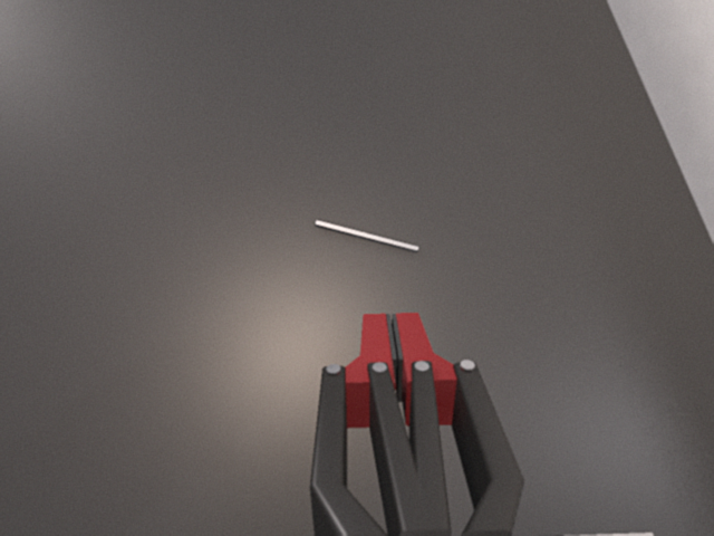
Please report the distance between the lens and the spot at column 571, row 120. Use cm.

29.2

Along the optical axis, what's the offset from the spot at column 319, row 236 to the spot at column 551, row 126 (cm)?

4.0

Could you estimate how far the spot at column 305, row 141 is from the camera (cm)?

26.0

